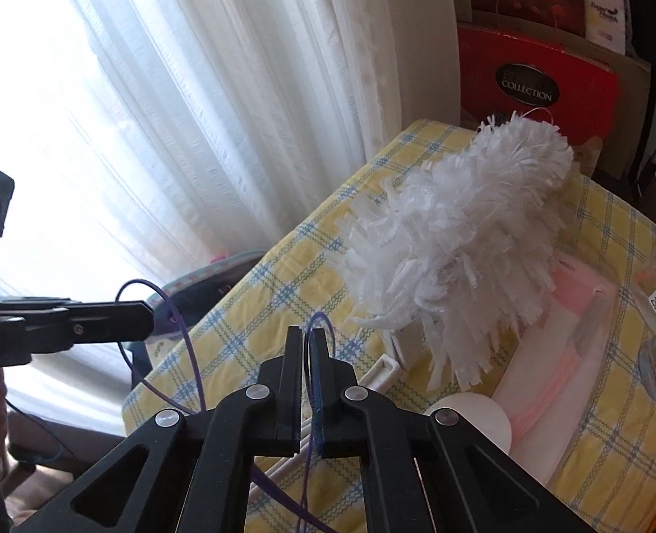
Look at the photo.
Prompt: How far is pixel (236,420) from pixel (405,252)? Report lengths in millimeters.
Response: 86 millimeters

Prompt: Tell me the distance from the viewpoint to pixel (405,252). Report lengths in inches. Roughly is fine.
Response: 5 inches

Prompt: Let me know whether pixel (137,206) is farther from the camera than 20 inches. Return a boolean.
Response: false

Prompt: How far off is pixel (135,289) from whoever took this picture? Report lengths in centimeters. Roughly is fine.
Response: 38 centimeters

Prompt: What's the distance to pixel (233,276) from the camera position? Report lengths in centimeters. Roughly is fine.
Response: 45 centimeters

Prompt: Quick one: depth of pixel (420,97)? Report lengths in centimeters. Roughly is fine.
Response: 32 centimeters

